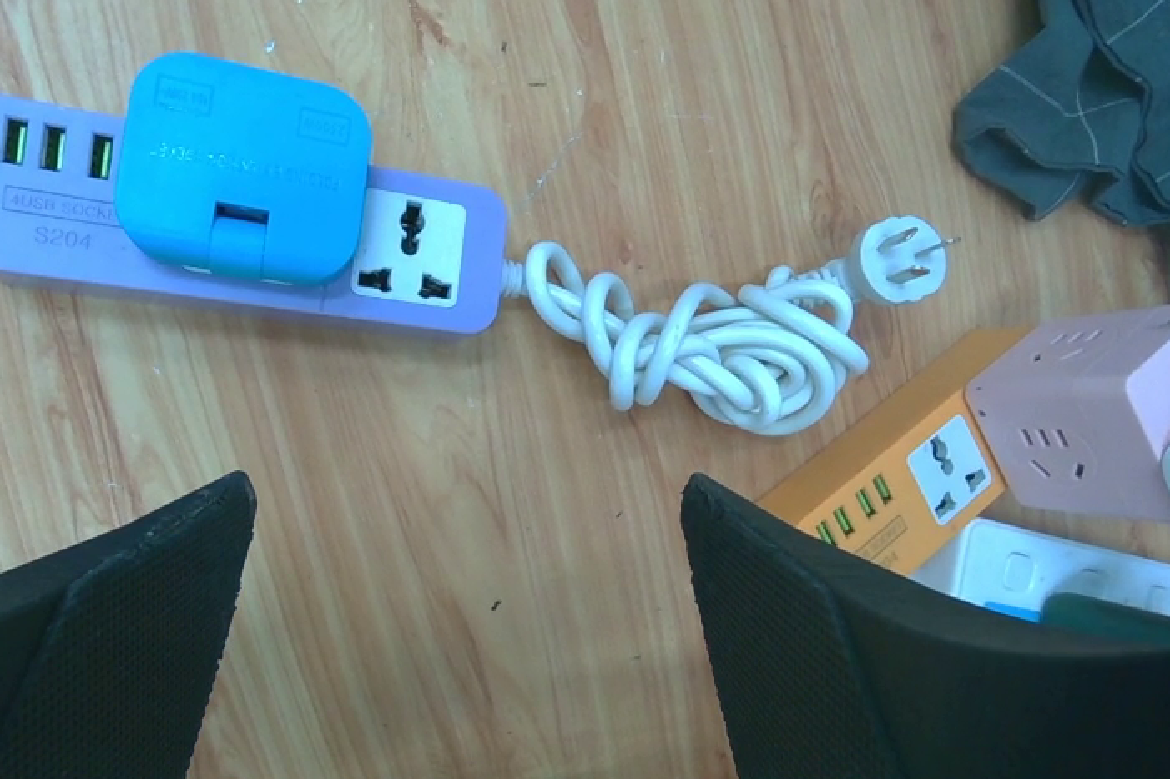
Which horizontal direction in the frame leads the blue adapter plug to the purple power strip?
Left.
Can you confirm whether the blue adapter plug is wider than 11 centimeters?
No.
